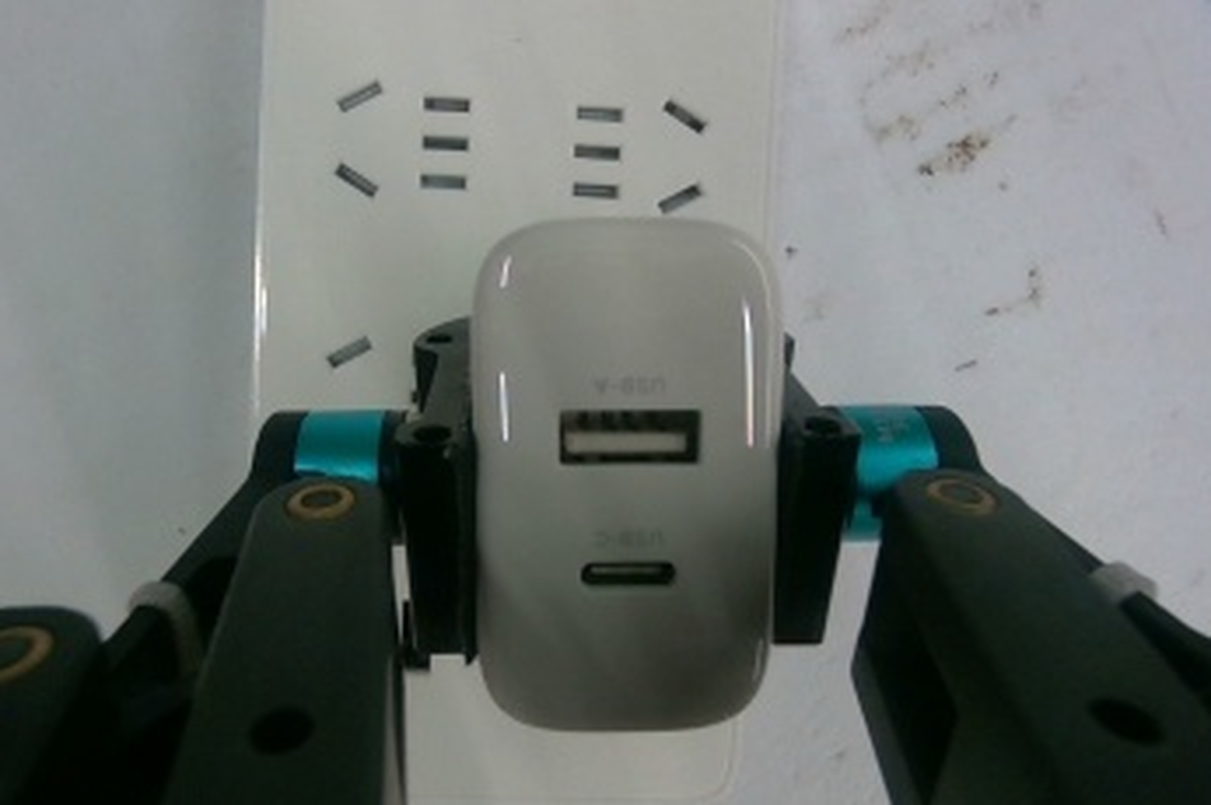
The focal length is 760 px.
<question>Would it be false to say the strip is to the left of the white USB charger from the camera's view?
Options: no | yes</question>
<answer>no</answer>
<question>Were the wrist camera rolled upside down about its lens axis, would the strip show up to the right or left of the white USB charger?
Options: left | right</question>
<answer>right</answer>
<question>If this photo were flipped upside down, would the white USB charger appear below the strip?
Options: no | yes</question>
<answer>no</answer>
